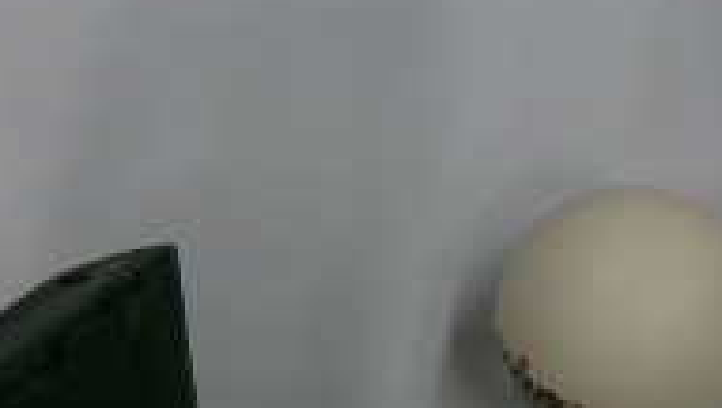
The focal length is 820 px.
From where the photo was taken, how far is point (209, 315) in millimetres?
151

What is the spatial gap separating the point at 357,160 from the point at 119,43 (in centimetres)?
5.3

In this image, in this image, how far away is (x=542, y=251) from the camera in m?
0.111

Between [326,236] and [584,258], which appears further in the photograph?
[326,236]

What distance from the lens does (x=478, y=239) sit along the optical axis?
14.7cm

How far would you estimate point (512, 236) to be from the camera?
146 mm

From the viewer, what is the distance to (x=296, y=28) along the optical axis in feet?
0.546

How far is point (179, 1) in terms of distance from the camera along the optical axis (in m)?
0.173

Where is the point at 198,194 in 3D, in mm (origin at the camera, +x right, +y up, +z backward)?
(-29, 1, -159)

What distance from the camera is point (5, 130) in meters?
0.170

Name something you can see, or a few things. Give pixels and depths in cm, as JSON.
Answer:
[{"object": "cream ball", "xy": [629, 319], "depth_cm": 10.1}]

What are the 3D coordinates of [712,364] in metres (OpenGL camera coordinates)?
(0.047, -0.021, -0.102)

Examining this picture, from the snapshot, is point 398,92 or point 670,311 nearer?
point 670,311

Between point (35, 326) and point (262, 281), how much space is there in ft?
0.252

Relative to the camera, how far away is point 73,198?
0.534 ft

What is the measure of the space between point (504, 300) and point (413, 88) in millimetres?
58

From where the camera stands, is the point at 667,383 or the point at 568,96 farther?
the point at 568,96
